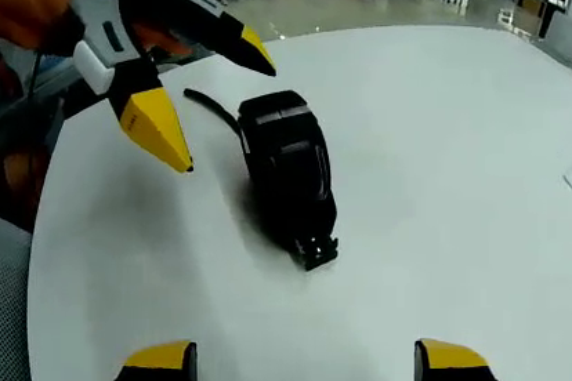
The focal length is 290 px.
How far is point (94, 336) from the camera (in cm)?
15.5
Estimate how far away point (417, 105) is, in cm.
31.7
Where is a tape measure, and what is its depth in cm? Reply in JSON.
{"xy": [289, 169], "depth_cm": 16.3}
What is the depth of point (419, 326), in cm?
16.8
